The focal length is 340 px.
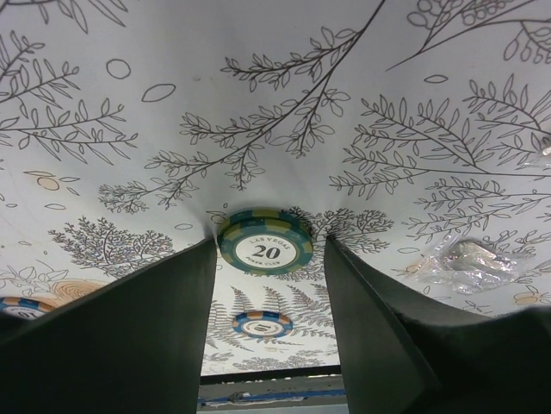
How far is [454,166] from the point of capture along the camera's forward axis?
11.2 centimetres

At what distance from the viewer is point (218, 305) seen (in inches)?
8.03

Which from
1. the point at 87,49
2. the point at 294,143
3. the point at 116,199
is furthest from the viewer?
the point at 116,199

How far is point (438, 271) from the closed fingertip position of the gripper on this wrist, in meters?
0.085

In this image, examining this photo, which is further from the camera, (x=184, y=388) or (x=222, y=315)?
(x=222, y=315)

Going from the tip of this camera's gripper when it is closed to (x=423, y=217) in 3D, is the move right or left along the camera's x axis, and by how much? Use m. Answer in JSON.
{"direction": "right", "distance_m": 0.061}

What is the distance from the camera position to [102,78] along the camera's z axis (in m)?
0.092

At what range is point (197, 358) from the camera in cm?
11.3

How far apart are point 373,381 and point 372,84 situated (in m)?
0.075

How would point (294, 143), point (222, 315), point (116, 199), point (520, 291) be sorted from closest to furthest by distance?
point (294, 143)
point (116, 199)
point (520, 291)
point (222, 315)

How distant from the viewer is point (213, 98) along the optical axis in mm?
96

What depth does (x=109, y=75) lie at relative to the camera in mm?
91

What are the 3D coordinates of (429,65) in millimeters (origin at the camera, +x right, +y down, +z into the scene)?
(40, -37, 86)

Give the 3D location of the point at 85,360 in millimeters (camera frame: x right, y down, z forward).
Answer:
(-26, 21, 47)

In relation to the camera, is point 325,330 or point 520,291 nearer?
point 520,291

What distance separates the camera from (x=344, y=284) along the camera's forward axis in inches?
4.40

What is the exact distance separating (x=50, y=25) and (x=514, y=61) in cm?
11.6

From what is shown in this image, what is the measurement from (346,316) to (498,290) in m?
0.120

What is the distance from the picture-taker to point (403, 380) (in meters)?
0.065

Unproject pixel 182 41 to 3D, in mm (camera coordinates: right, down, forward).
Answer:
(-23, -41, 83)

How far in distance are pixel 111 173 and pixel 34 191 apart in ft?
0.117

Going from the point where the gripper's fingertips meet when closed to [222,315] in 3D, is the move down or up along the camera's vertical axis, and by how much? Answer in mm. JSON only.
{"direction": "down", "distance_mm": 51}

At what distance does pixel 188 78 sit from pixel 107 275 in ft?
0.429

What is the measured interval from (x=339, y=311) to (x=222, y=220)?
5.8 cm

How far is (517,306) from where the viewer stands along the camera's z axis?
0.633 feet

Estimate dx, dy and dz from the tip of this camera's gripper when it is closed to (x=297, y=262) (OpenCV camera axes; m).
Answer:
(0.013, 0.007, 0.001)
